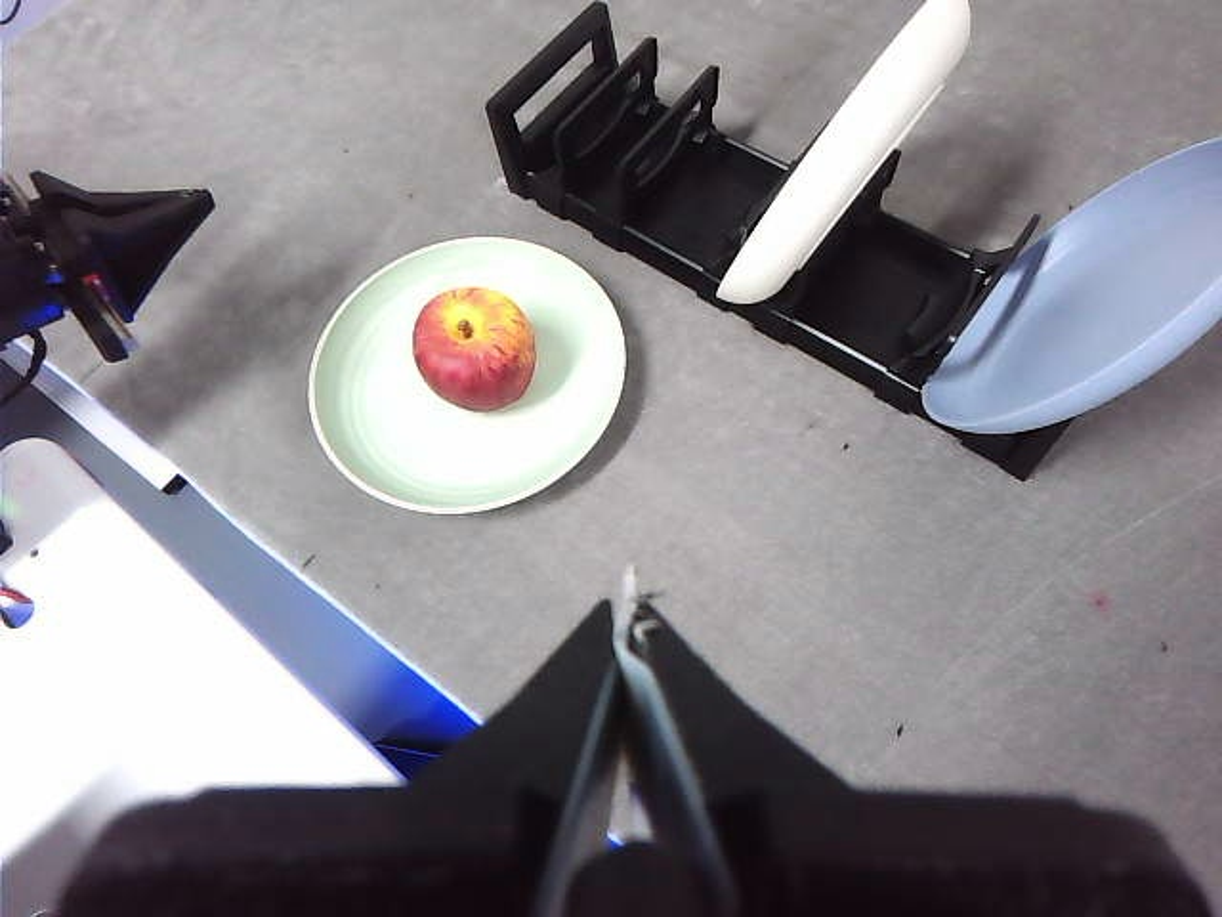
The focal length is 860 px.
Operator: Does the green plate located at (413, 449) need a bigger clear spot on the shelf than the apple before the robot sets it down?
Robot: Yes.
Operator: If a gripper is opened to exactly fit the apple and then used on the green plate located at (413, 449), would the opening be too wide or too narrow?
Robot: Too narrow.
